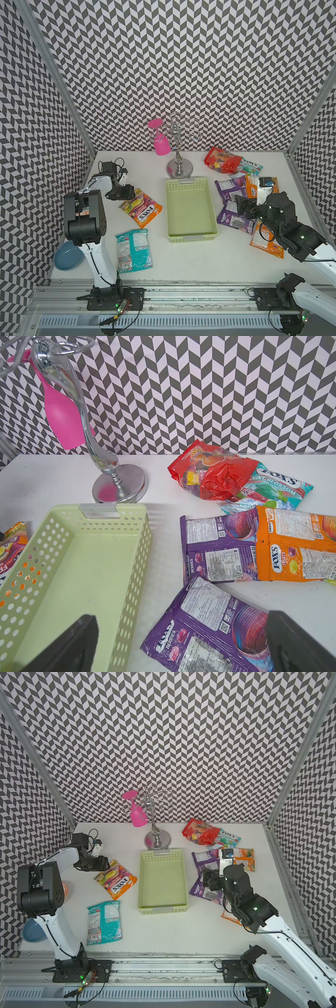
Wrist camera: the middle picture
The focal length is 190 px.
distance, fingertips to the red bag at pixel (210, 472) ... 0.352 metres
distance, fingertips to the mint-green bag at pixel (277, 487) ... 0.403 metres
